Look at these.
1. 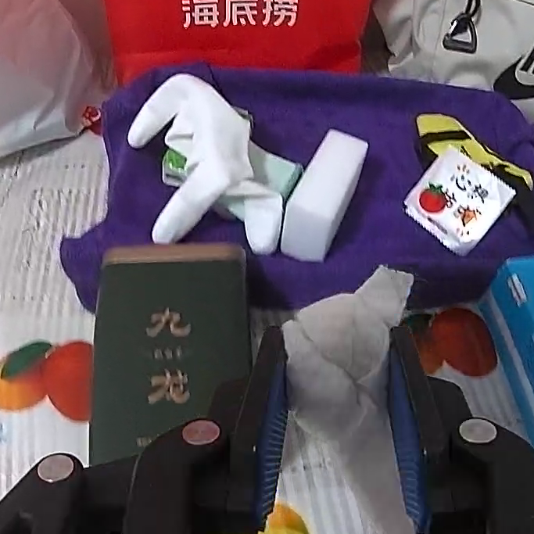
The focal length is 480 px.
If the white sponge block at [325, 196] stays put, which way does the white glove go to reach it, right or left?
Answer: right
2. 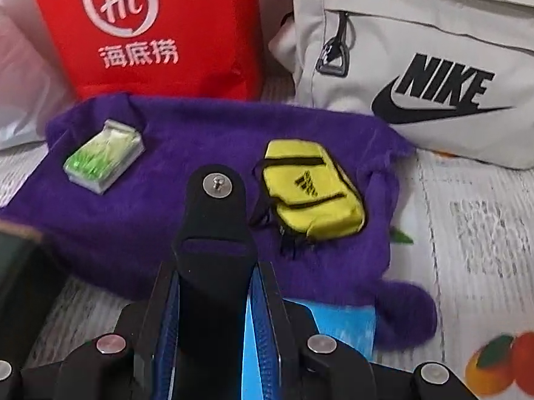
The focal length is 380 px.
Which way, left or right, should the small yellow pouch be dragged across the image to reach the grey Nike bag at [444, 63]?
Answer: right
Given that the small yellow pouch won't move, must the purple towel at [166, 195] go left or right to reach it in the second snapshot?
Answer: right
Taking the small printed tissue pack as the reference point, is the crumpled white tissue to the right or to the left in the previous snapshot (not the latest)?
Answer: left
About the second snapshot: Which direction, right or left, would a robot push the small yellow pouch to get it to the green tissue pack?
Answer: left
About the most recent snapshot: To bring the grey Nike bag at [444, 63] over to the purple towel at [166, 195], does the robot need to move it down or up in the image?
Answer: down
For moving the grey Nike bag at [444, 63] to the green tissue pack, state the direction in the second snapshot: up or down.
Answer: down
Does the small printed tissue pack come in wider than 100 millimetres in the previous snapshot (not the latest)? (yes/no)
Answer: no
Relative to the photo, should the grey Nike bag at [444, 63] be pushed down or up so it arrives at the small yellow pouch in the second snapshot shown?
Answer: down
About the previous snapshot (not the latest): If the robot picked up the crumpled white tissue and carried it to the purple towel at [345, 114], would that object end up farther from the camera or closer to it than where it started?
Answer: farther
